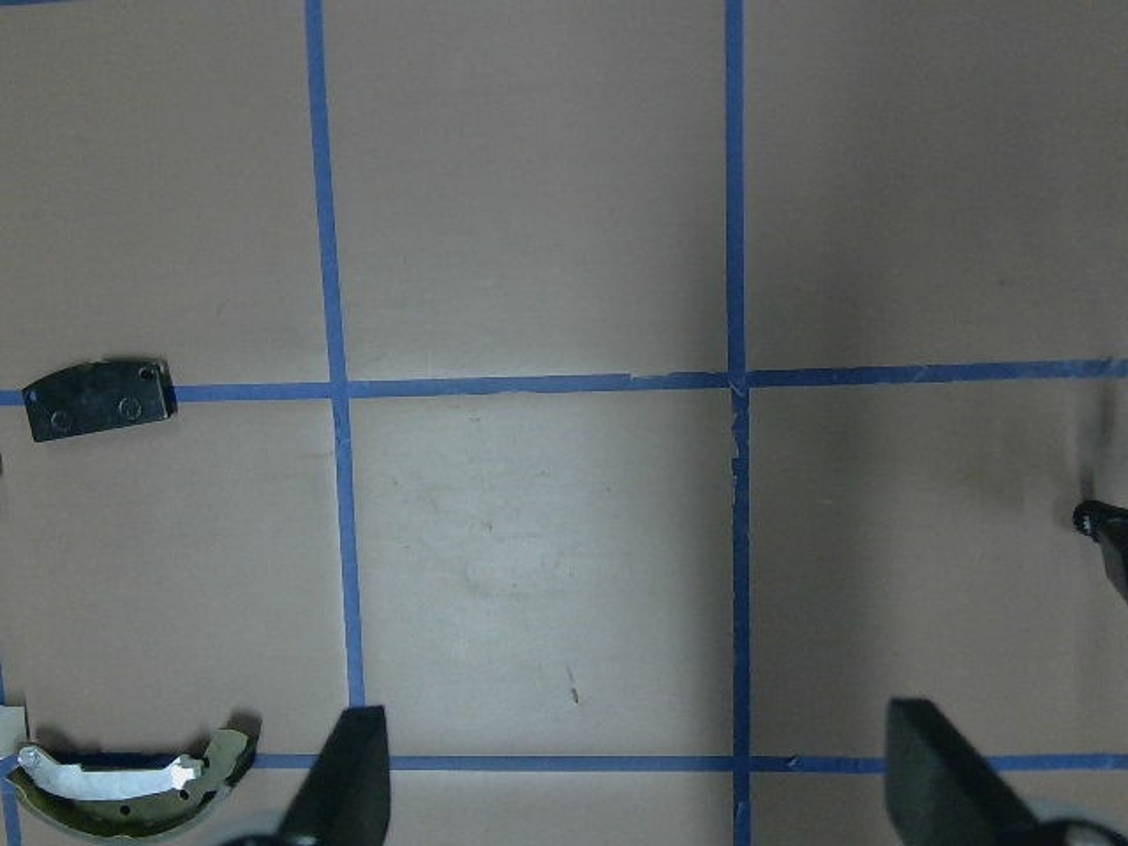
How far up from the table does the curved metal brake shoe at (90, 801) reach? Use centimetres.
2.5 centimetres.
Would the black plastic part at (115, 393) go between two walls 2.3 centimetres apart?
Nope.
